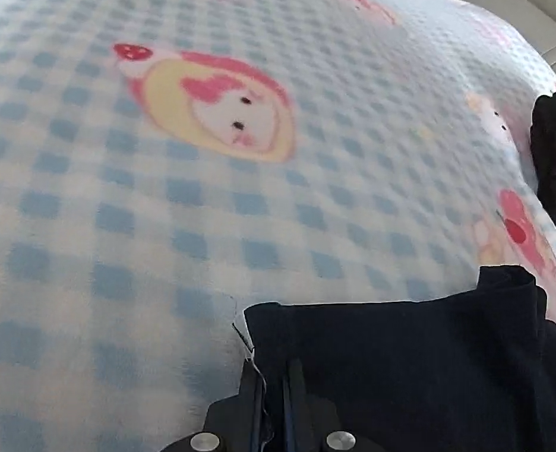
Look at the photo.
- camera-nearest of the surface at (x=240, y=351) and the surface at (x=492, y=342): the surface at (x=240, y=351)
- measured depth of the blue checked bed cover at (x=69, y=213): 124 millimetres
- farther from camera (the navy garment at (x=425, y=391) vs the surface at (x=391, y=19)): the surface at (x=391, y=19)
- estimated 3D distance, the navy garment at (x=425, y=391) to the surface at (x=106, y=299): 132 millimetres
- viewer distance to the surface at (x=106, y=299): 111 millimetres
- sensor-to-surface at (x=380, y=155) distance: 261 millimetres
